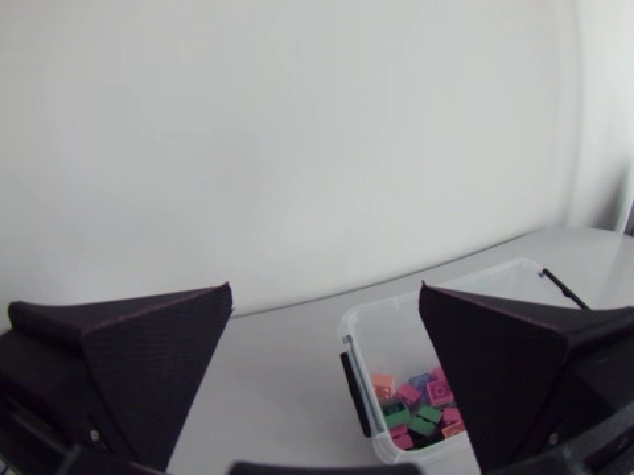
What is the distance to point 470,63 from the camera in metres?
0.448

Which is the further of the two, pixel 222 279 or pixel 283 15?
pixel 222 279

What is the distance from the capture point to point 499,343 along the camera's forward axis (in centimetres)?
6.3

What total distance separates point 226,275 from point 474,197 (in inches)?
21.65

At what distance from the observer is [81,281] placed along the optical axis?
48.8 centimetres

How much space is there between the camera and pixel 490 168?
1.873 feet

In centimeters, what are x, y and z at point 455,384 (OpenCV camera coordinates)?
(4.6, 5.0, 8.4)

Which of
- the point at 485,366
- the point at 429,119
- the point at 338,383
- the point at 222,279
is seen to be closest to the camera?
the point at 485,366

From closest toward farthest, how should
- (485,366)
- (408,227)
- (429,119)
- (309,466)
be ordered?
1. (485,366)
2. (309,466)
3. (429,119)
4. (408,227)

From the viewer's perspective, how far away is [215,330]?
9.9cm

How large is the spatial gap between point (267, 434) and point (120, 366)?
405mm

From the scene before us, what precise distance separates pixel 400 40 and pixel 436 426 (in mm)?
588

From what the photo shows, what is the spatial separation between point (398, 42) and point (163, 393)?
0.534 meters

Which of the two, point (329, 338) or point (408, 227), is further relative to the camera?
point (408, 227)

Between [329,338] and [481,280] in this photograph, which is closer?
[481,280]

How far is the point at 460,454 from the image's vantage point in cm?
24.6

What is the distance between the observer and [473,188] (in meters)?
0.585

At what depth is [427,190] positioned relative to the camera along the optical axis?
1.839 feet

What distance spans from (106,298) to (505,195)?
0.944 meters

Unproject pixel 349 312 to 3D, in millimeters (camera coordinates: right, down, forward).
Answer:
(36, 84, 327)

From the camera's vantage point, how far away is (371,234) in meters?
0.581

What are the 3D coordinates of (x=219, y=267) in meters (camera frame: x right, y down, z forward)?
(-0.183, 0.058, 0.543)

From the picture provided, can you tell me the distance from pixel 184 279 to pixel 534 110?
859 mm
